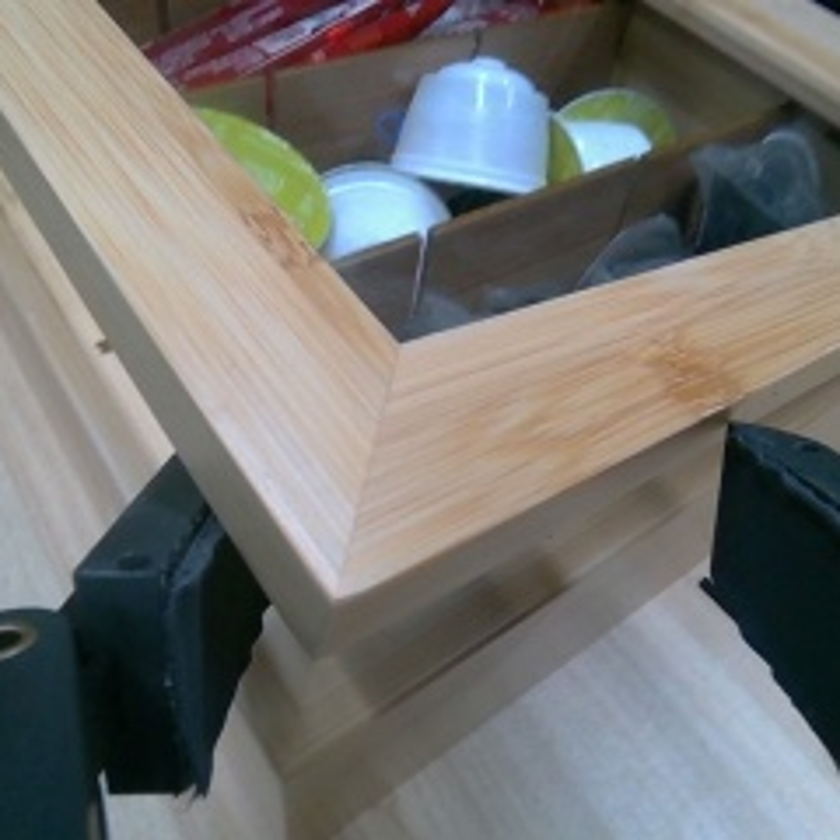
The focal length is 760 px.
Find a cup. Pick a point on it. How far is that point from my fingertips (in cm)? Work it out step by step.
Where the fingertips would meet: pixel (486, 464), depth ≈ 11.2 cm
Cup: pixel (474, 127), depth ≈ 20.4 cm
Forward = object depth - fingertip depth = 20.4 - 11.2 = 9.2 cm
Right of the fingertips ≈ 0.4 cm
Down from the fingertips ≈ -8.5 cm
Straight-line distance = √(forward² + right² + down²) = √(9.2² + 0.4² + (-8.5)²) = 12.5 cm
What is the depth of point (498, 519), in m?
0.07
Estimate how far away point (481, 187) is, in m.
0.20
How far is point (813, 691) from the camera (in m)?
0.08
